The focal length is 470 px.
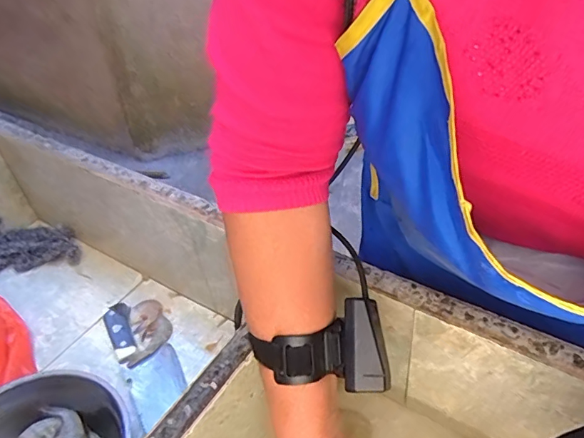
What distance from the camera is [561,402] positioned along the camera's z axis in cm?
37.8

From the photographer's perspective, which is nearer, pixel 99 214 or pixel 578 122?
pixel 578 122

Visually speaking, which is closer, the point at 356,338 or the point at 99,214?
the point at 356,338

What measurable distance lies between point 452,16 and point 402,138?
0.211 feet

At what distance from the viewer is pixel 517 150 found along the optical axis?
208mm

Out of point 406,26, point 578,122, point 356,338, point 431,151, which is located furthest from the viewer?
point 356,338

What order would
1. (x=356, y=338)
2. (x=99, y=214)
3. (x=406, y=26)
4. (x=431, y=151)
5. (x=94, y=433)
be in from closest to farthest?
(x=406, y=26) < (x=431, y=151) < (x=356, y=338) < (x=94, y=433) < (x=99, y=214)

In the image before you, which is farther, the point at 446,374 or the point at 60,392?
the point at 60,392

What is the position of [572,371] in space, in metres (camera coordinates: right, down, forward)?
(0.220, 0.120, 0.356)

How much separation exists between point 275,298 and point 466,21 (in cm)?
22.0

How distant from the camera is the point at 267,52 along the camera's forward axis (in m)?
0.261

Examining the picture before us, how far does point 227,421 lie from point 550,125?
1.121ft

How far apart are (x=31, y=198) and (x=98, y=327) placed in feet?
1.103

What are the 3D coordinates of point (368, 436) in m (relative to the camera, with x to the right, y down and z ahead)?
(0.081, 0.230, 0.495)

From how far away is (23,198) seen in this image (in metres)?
0.894

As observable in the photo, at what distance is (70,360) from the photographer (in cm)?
65.7

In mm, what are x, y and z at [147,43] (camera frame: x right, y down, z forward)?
(-557, -684, 1884)

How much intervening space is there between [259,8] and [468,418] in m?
0.431

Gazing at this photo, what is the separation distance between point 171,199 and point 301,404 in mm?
323

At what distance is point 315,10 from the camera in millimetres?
234

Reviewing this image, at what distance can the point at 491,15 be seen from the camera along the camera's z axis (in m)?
0.187

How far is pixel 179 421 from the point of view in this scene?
370 millimetres

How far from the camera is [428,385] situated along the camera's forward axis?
1.561 feet
